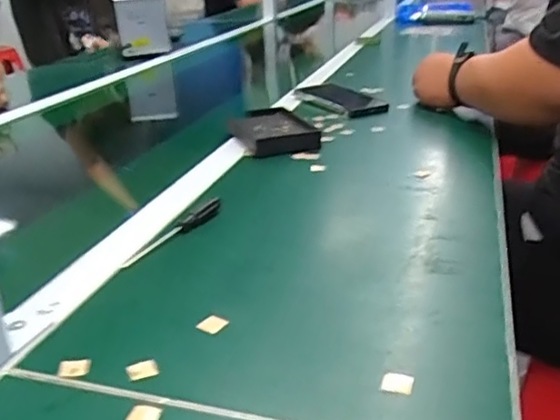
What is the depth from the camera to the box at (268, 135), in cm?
79.2
